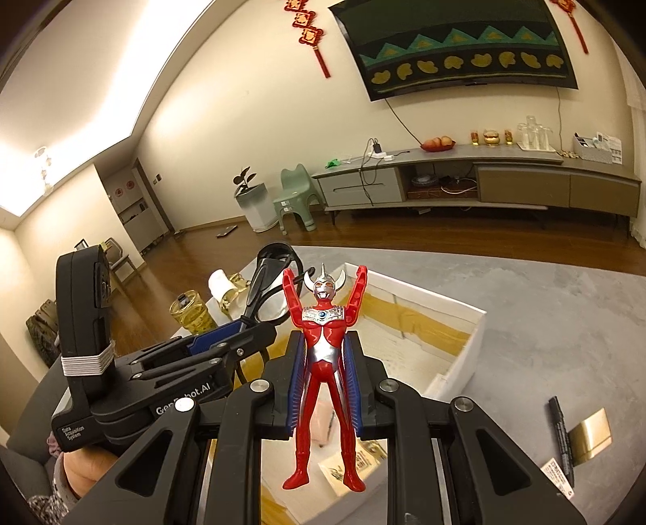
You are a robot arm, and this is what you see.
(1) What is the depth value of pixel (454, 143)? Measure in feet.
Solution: Approx. 4.1 feet.
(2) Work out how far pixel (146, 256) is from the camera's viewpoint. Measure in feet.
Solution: Approx. 13.9 feet.
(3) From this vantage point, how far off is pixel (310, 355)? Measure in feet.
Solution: Approx. 0.4 feet.
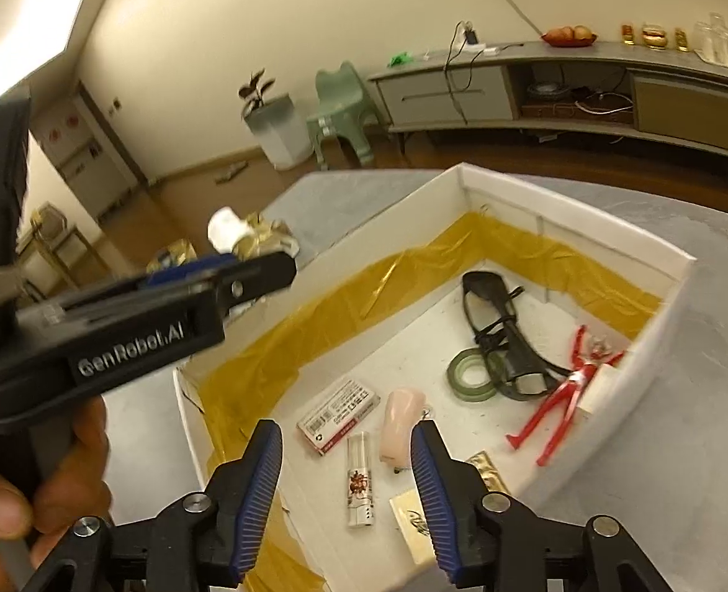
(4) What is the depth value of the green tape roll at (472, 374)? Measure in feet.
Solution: Approx. 1.0 feet.
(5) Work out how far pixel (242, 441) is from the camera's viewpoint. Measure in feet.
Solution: Approx. 1.0 feet.
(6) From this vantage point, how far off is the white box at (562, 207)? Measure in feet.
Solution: Approx. 0.8 feet.
